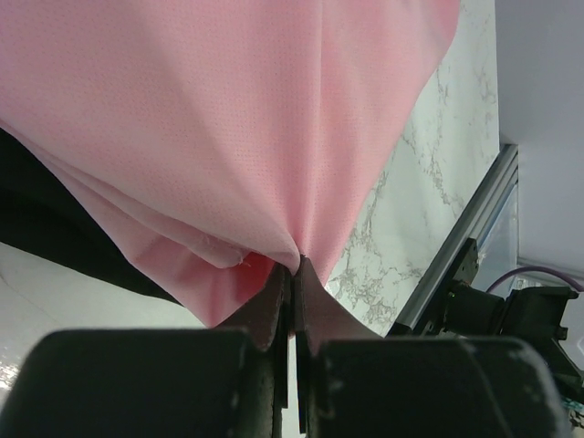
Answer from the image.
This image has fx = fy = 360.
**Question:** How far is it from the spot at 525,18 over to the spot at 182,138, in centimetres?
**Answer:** 53 cm

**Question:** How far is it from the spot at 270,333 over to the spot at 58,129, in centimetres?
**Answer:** 9 cm

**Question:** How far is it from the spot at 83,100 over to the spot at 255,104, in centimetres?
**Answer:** 6 cm

